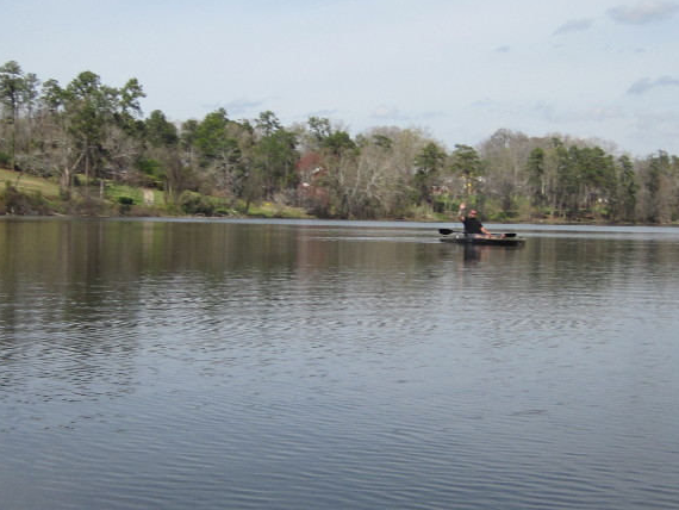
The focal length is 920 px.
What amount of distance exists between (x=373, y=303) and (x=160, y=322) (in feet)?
26.2

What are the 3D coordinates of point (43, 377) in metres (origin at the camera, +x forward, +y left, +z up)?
(15.96, 5.15, -2.13)

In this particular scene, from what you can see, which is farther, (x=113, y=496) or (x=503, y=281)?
(x=503, y=281)

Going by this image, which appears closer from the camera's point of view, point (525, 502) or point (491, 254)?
point (525, 502)

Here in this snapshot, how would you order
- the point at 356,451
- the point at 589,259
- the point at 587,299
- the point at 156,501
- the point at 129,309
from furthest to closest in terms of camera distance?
1. the point at 589,259
2. the point at 587,299
3. the point at 129,309
4. the point at 356,451
5. the point at 156,501

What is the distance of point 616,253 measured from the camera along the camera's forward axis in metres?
59.6

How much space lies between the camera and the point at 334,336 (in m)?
21.4

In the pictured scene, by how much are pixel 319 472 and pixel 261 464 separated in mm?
761

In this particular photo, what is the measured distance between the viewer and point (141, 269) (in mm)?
37455

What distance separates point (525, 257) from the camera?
172 feet

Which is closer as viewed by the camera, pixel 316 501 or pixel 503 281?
pixel 316 501

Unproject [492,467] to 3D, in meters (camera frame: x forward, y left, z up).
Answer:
(11.32, -1.89, -2.63)

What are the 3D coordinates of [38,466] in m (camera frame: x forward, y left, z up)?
(10.86, 3.56, -2.51)

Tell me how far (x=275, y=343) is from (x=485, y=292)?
543 inches

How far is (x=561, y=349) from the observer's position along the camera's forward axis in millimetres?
20427

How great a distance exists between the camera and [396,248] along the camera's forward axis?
196ft

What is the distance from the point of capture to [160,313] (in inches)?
954

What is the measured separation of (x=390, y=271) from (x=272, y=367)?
23.8 metres

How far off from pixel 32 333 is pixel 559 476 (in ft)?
44.0

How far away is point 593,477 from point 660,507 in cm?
112

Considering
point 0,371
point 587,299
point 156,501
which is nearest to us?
point 156,501

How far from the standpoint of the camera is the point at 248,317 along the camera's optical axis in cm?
2411

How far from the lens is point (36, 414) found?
13390 mm
